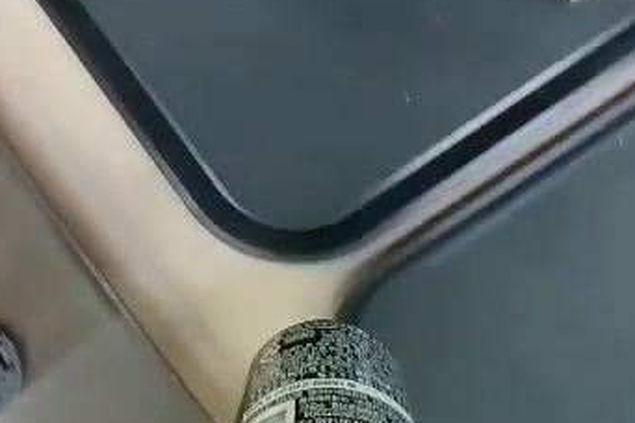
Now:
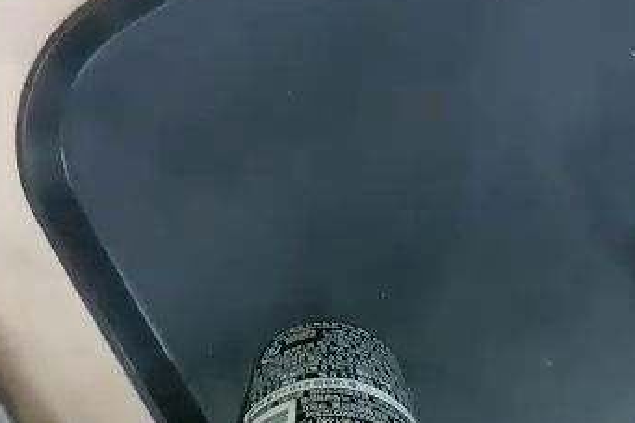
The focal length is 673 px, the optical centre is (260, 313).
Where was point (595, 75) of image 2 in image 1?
out of view
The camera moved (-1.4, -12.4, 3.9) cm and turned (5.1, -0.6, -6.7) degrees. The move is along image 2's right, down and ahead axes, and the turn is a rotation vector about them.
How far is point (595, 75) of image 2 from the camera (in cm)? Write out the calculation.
Same point in image 1: out of view, so can't triangulate
Depth ≈ 22.7 cm
